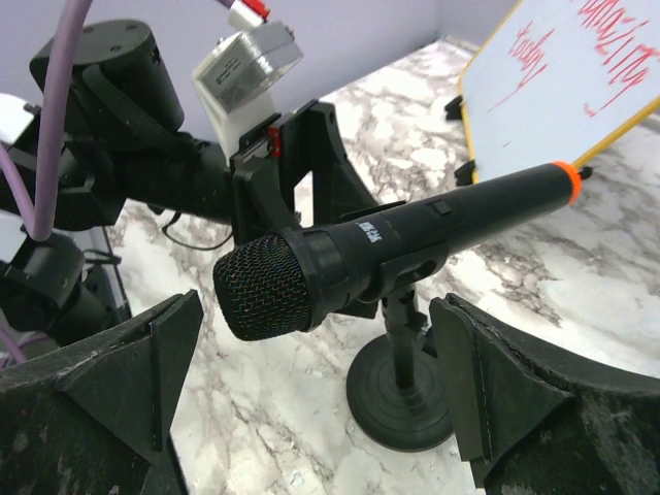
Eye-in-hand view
Question: Pretend the robot grabs the microphone and brings it to the wood-framed whiteboard @ <564, 76>. Does the gripper carry it left or right in the frame?
Answer: right

Question: Depth relative to the camera, the microphone vs the round-based mic holder @ <395, 386>: closer or farther?
Answer: closer

Question: Which way, left or right, should the round-based mic holder @ <395, 386> be dragged across the image to reach the microphone?
Answer: left

Question: If the gripper were moved 28 inches forward, would its fingertips stop short of the wood-framed whiteboard @ <564, 76>?
Answer: no

Question: The microphone stays where it is. Does the wood-framed whiteboard @ <564, 76> need to move up or down in the image to get there?
Answer: down

Question: Toward the microphone in the image: is the round-based mic holder @ <395, 386> moved up or down?
Answer: up

